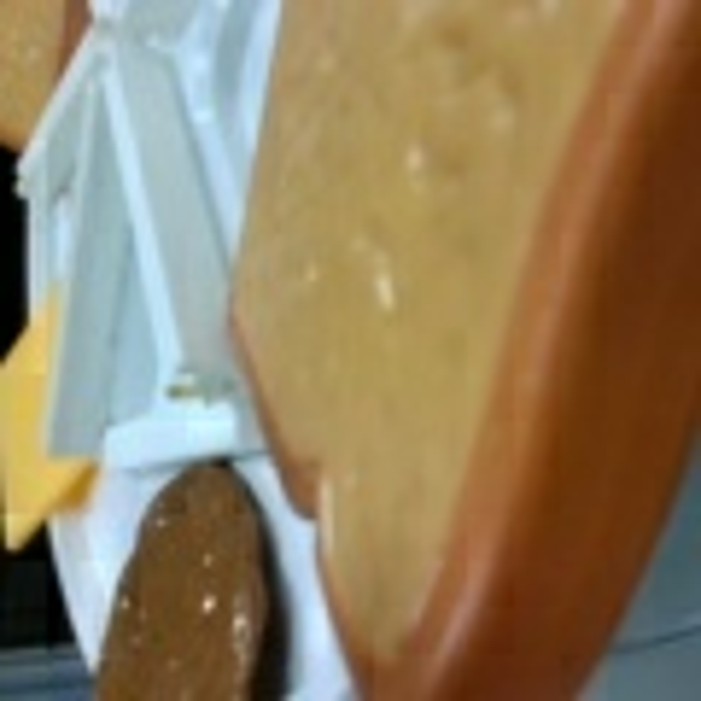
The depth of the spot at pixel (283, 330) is 9.4 cm.
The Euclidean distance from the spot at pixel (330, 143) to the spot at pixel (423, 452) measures 3.8 cm.
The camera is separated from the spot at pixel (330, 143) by 8.5 cm.
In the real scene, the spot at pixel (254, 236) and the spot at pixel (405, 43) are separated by 4.8 cm, point to point.
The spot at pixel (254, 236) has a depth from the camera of 11.3 cm.
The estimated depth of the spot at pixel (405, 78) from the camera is 6.9 cm.
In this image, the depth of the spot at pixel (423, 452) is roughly 6.1 cm.
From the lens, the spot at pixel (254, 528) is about 13.5 cm away.
